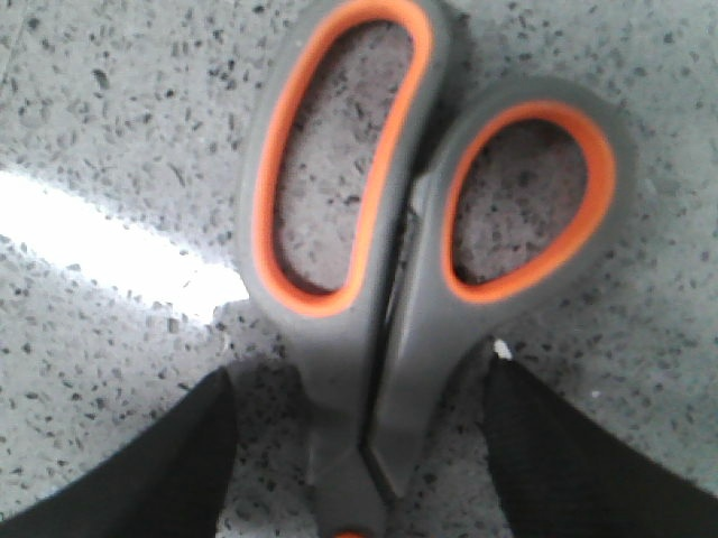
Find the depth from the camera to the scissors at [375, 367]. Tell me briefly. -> 11.7 centimetres.
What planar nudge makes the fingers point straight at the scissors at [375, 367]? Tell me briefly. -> Move 0.2 centimetres to the right and 0.8 centimetres up.
